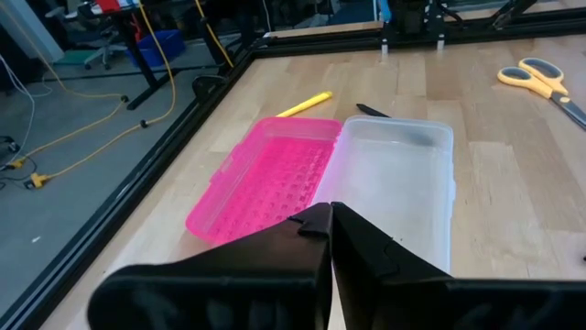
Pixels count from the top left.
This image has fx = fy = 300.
How far forward of the tool tip is the yellow pencil located at (322, 96), along the tool axis? -> 17 inches
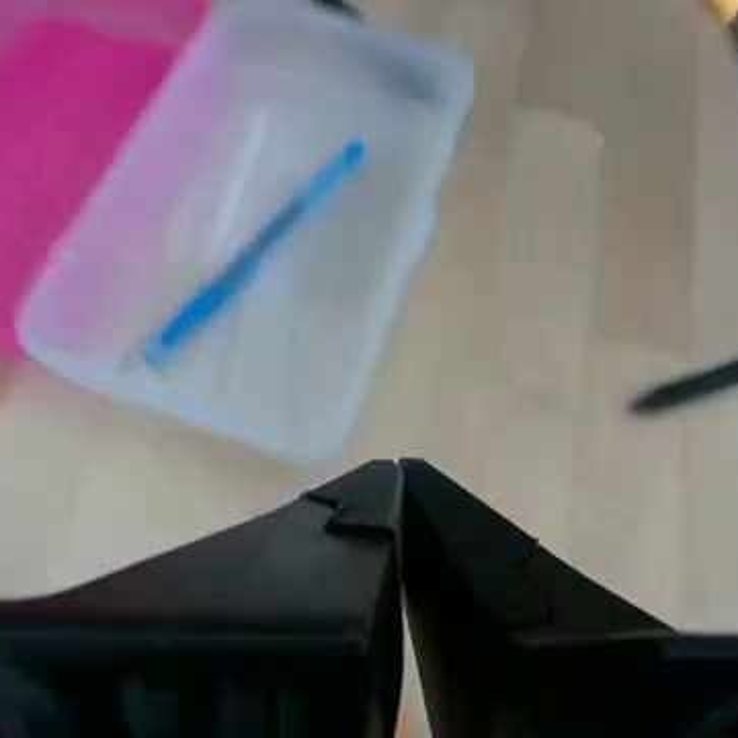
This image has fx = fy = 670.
How far forward of the tool tip is the blue pen located at (197, 310), along the tool axis? -> 7 inches
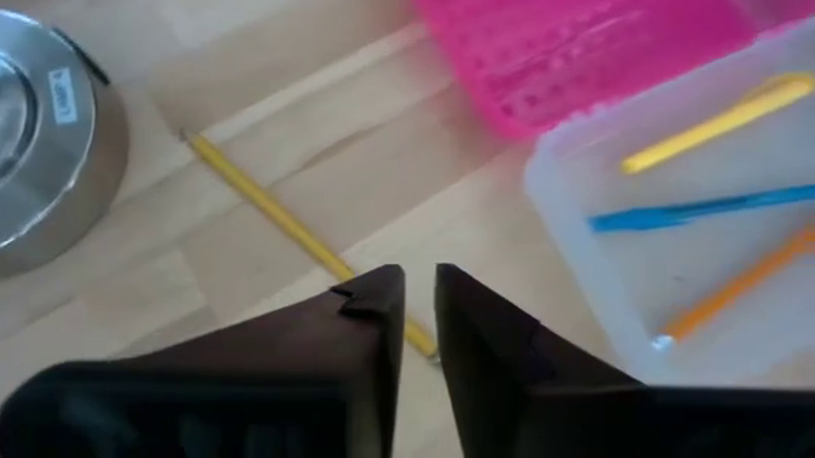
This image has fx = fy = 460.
How far forward of the tool tip is the yellow pencil located at (204, 149), along the tool axis? -> 5 inches
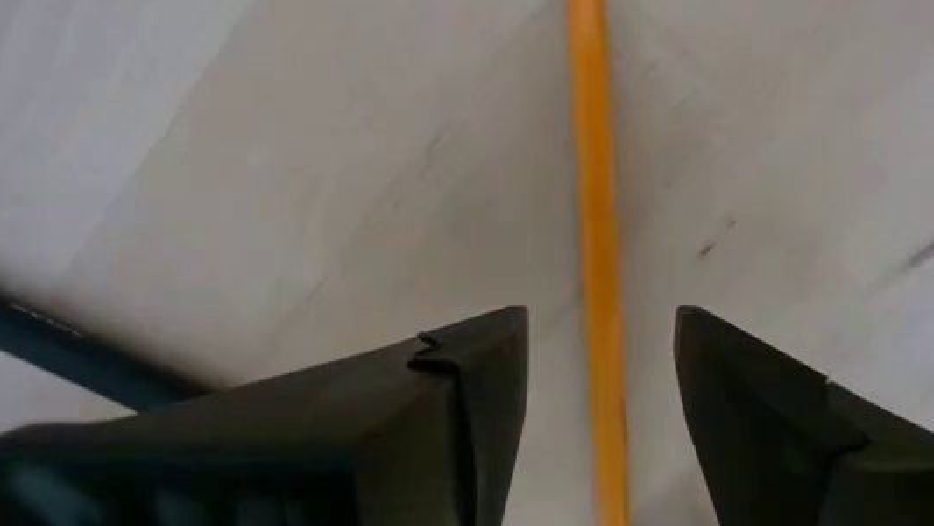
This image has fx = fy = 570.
How far forward of the tool tip is the orange pencil located at (587, 35), along the tool axis? -> 1 inch
